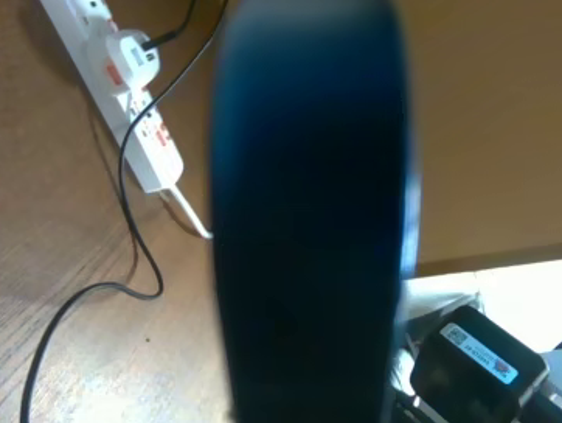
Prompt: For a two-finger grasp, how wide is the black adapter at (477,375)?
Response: 1.7 inches

